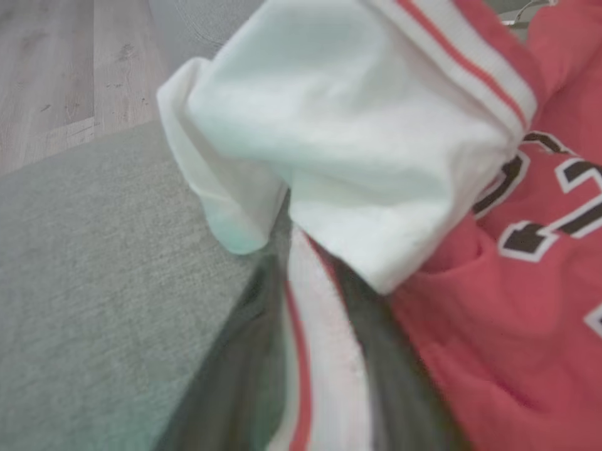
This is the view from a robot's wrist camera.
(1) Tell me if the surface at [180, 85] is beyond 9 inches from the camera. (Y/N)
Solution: N
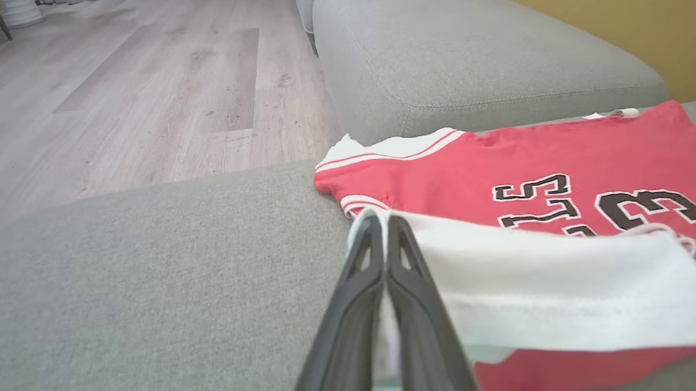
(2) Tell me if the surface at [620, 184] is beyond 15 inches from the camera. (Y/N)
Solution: N
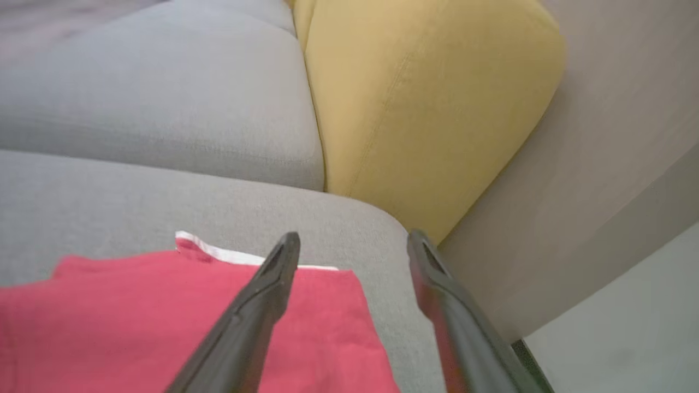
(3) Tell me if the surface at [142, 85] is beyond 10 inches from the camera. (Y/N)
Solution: Y
